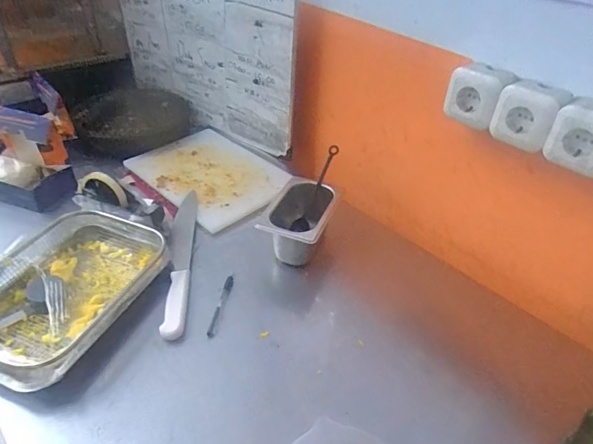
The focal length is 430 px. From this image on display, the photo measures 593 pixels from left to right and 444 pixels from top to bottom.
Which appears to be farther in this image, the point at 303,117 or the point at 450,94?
the point at 303,117

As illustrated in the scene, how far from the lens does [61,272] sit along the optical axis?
69.6cm

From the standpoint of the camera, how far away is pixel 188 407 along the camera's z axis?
0.567 m

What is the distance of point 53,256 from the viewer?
671 millimetres

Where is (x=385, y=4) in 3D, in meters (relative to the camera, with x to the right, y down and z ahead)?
(0.165, -0.402, 0.786)

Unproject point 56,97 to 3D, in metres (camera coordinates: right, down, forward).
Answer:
(-0.548, -0.285, 0.976)

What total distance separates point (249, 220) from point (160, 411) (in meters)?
0.390

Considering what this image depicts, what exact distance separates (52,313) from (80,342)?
78 millimetres

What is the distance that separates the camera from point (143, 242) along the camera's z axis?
0.752 metres

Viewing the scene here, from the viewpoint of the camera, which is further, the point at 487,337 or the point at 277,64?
the point at 277,64

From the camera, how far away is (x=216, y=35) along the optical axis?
102.2 centimetres

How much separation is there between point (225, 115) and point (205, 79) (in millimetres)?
104

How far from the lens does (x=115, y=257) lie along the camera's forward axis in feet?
2.451

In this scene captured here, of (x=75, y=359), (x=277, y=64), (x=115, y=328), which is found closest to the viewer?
(x=75, y=359)

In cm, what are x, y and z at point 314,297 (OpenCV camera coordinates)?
(3.1, 12.8, 72.9)

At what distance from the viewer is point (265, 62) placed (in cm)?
96.3

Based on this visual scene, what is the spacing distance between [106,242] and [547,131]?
0.727m

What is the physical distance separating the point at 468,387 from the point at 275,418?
28.2 centimetres

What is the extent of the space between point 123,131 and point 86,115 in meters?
0.131

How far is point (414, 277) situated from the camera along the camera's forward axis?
73.8cm

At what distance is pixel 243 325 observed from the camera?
0.669 meters

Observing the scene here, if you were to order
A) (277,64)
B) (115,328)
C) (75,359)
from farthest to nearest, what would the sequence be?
(277,64)
(115,328)
(75,359)

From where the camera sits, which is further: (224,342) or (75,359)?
(224,342)
